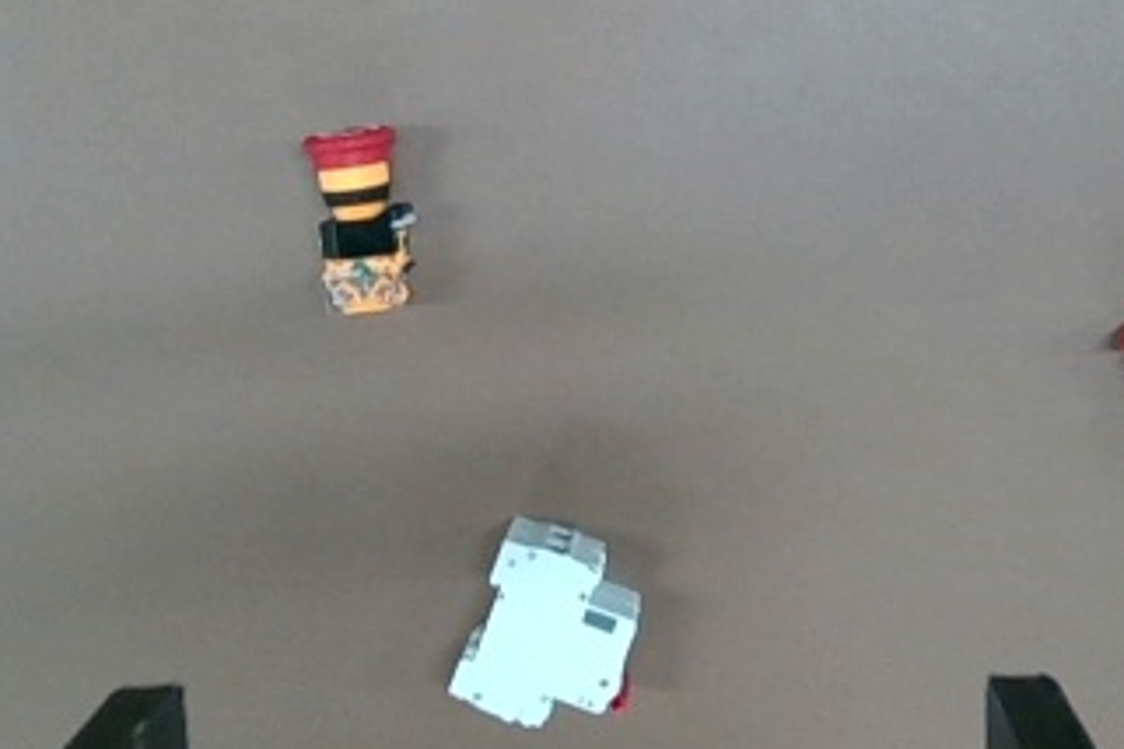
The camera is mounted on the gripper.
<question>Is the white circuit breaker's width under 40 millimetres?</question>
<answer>Nope.</answer>
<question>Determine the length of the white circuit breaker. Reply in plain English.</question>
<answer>close to 84 millimetres</answer>
